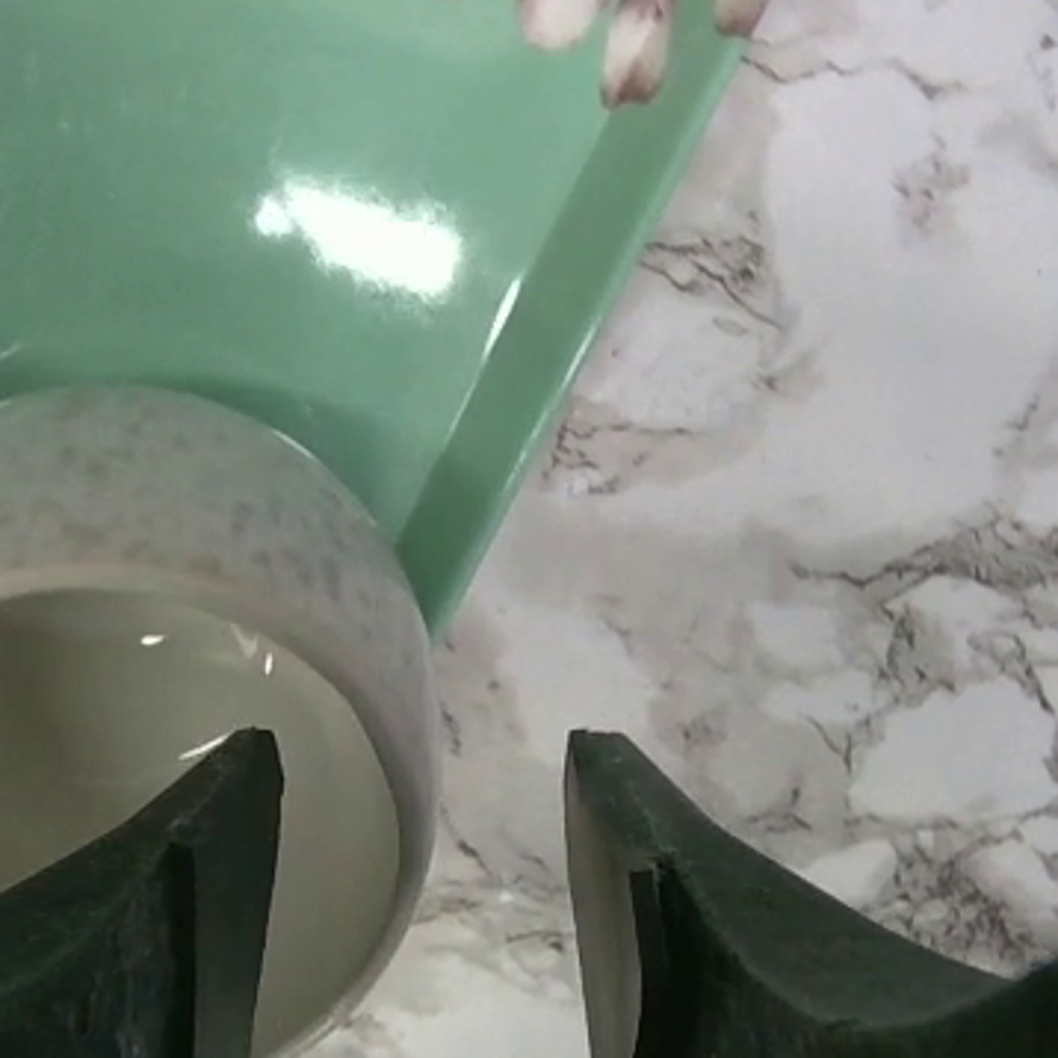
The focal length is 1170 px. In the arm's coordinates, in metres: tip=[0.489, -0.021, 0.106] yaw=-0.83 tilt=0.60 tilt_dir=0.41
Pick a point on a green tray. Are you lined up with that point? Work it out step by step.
Green tray: at (288, 184)
Where the gripper would land, going straight down: (422, 748)
Offset right in the picture ≈ -0.006 m
Offset up in the picture ≈ 0.071 m
Picture right, in the arm's axes = (cos(yaw), sin(yaw)) = (cos(-0.83), sin(-0.83)) = (0.675, -0.738)
Picture up, in the arm's axes = (-sin(yaw), cos(yaw)) = (0.738, 0.675)
Move = offset right × picture right + offset up × picture up = -0.006 × (0.675, -0.738) + 0.071 × (0.738, 0.675) = (0.048, 0.052) m
New position = tip + move = (0.489, -0.021) + (0.048, 0.052) = (0.537, 0.031) m
Distance to move = √(0.048² + 0.052²) = 0.071 m
Lined up (within 0.02 m)? 0.071 ≥ 0.02, so no
